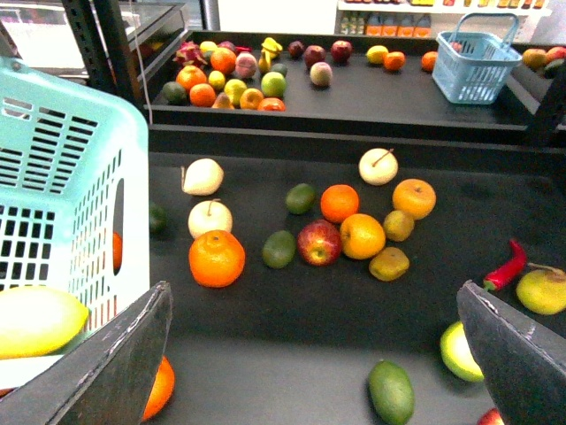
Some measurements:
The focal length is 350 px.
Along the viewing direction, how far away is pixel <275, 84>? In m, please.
1.188 meters

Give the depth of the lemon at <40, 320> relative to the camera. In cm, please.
34.7 centimeters

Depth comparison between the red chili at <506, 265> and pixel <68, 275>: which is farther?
the red chili at <506, 265>

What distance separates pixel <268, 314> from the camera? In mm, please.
615 millimeters

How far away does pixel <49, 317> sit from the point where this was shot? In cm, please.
35.3 centimeters

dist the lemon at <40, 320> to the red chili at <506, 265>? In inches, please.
29.5 inches

